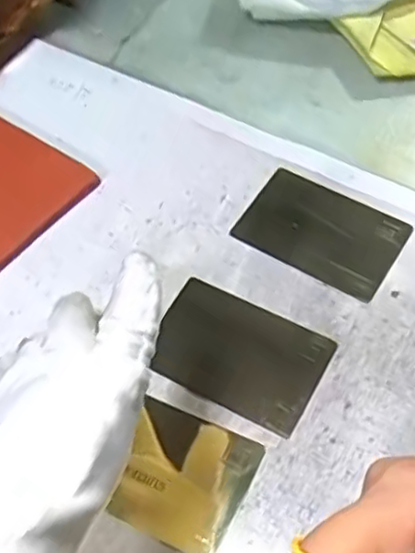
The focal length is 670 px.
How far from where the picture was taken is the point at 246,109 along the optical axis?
414mm

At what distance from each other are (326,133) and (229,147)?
0.059m

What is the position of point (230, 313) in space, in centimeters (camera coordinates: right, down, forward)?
(1.2, 1.9, 33.9)

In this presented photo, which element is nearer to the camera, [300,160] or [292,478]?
[292,478]

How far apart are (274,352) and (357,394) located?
0.045 metres

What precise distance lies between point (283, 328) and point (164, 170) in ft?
0.410

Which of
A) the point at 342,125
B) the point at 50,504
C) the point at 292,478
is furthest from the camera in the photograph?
the point at 342,125

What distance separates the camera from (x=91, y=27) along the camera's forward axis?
482 millimetres

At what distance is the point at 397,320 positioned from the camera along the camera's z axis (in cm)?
32.3

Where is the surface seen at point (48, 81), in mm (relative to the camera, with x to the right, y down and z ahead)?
(-102, -127, 447)

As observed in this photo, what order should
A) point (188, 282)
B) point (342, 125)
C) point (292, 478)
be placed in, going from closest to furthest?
point (292, 478) < point (188, 282) < point (342, 125)

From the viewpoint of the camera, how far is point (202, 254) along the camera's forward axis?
0.361m

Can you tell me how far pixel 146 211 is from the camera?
383mm

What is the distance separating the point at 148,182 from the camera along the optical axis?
1.290 ft

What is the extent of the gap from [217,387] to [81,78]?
23.6cm

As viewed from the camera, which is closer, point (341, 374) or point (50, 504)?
point (50, 504)

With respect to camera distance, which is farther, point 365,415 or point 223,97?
point 223,97

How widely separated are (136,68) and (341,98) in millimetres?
140

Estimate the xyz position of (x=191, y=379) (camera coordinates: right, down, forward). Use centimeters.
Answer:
(-0.7, 4.9, 32.4)

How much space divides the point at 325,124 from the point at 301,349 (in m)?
0.150

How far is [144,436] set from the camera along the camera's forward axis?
370mm

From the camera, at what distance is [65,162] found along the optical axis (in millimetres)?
402

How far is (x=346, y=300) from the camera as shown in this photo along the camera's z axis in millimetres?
334
